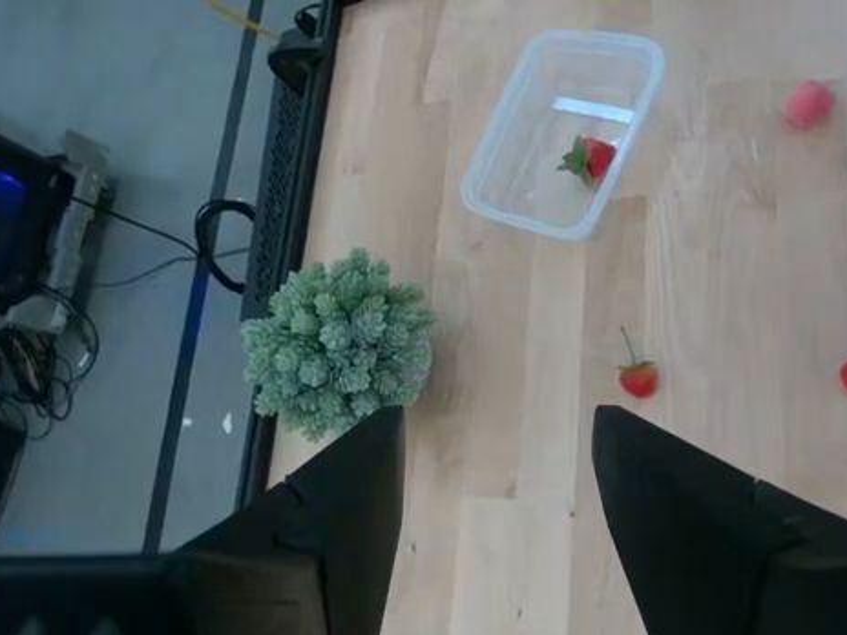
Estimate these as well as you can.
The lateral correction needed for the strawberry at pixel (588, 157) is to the right.
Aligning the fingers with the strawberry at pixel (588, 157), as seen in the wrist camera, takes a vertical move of 0.03 m up.
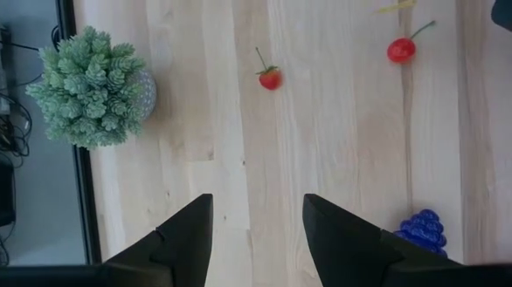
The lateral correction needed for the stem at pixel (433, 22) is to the right.
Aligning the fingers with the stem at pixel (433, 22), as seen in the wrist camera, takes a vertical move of 0.09 m up.
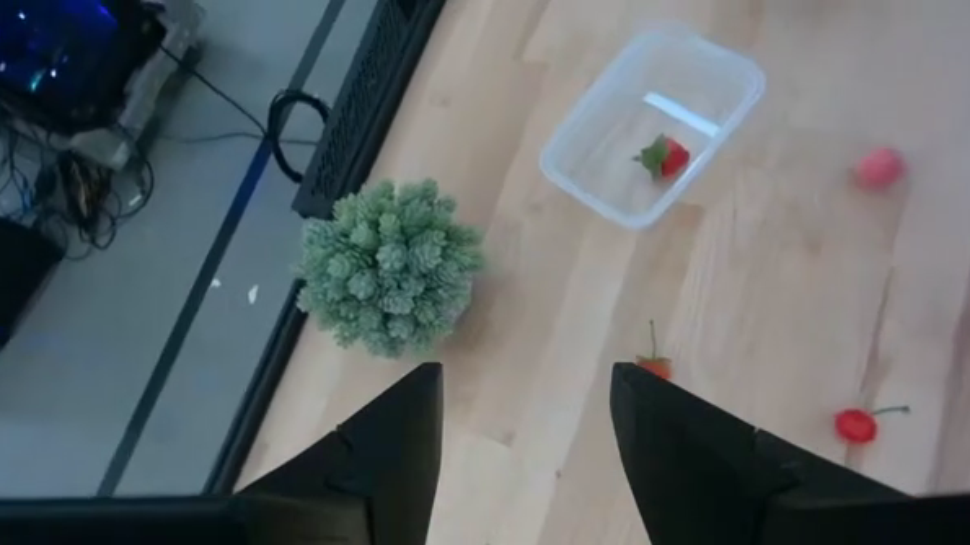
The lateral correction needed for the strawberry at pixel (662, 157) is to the right.
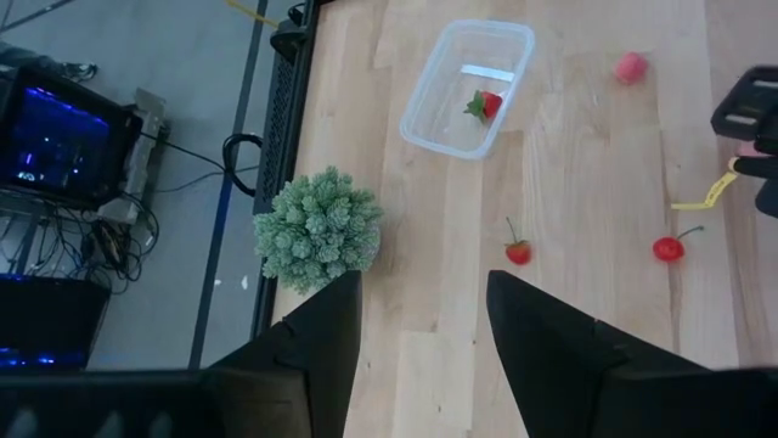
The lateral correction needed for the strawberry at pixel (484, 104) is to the right.
